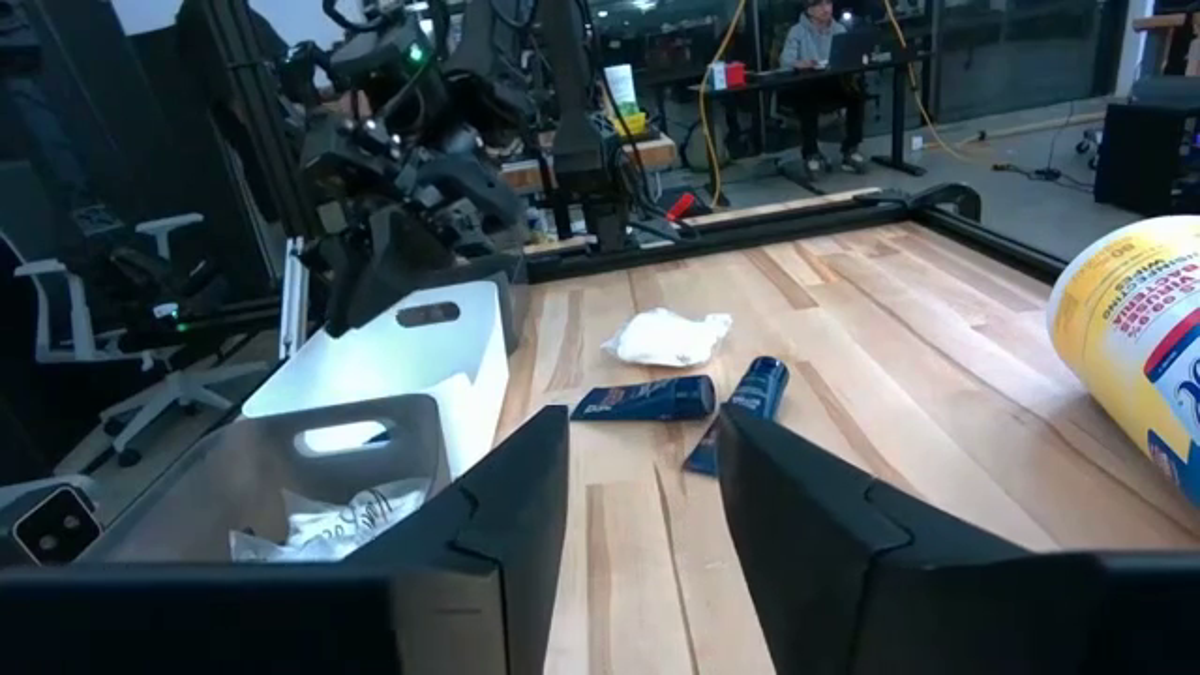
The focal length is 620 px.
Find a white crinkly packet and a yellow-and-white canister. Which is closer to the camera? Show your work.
White crinkly packet: pixel (670, 336), depth ≈ 51.0 cm
Yellow-and-white canister: pixel (1135, 347), depth ≈ 28.2 cm
Compare the depths: 28.2 < 51.0
Closer to the camera: yellow-and-white canister
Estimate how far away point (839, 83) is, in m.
3.849
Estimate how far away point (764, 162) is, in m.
4.112
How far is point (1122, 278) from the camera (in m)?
0.308
